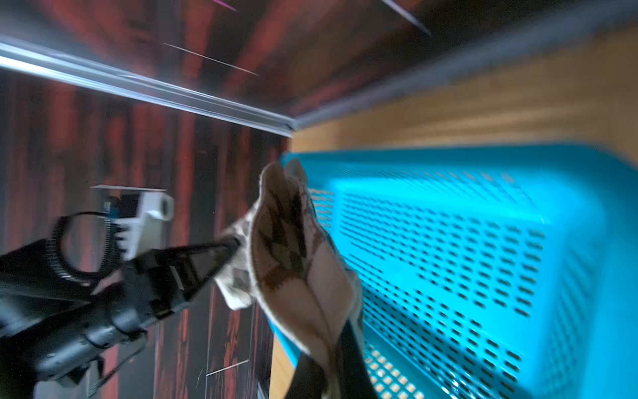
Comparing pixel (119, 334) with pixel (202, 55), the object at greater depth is pixel (202, 55).
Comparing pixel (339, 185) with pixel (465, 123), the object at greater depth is pixel (339, 185).
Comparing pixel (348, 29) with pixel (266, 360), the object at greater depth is pixel (266, 360).
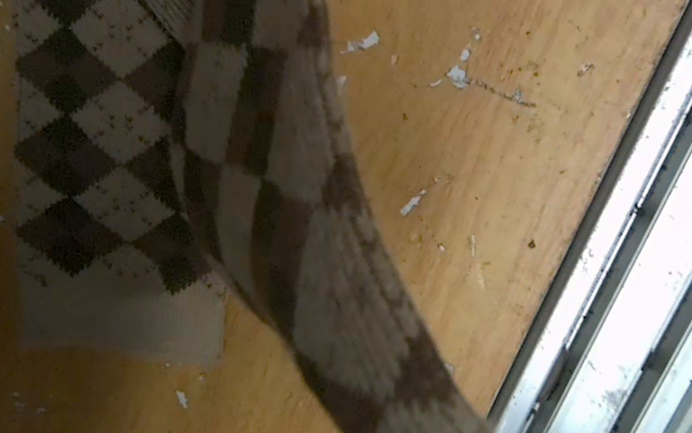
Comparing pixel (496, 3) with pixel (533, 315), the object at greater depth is pixel (533, 315).
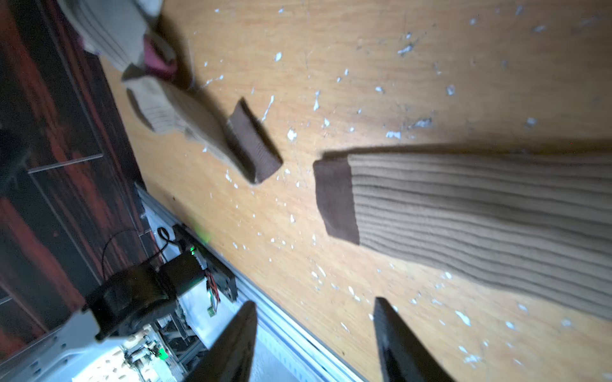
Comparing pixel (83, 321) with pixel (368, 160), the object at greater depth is pixel (83, 321).
